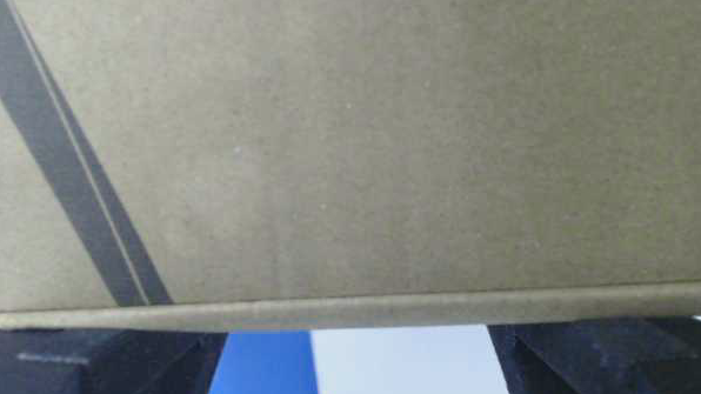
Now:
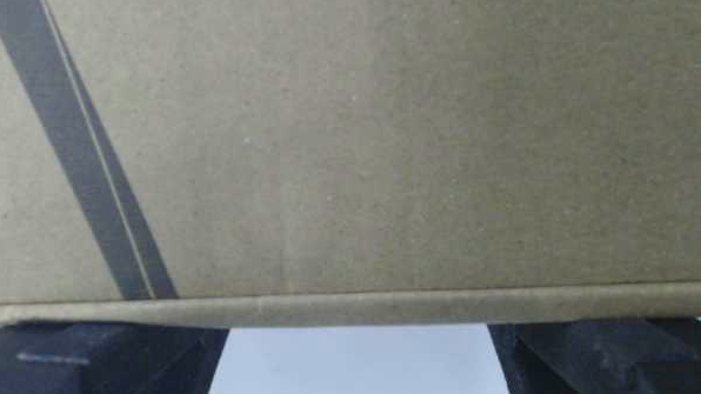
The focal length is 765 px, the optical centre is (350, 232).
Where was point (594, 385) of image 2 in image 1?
on the gripper
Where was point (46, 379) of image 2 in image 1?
on the gripper
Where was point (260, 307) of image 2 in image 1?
moved
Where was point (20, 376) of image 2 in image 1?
on the gripper
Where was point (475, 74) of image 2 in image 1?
moved
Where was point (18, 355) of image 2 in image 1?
on the gripper
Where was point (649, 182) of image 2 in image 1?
moved
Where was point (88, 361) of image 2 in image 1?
on the gripper
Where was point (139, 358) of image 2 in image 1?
on the gripper
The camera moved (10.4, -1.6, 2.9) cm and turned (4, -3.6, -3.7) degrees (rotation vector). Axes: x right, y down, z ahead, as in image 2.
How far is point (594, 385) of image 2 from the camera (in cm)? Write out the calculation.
In image 1: it moves with the camera, so can't triangulate
Estimated depth ≈ 10.0 cm
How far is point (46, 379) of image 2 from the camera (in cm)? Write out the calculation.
In image 1: it moves with the camera, so can't triangulate
Estimated depth ≈ 8.7 cm
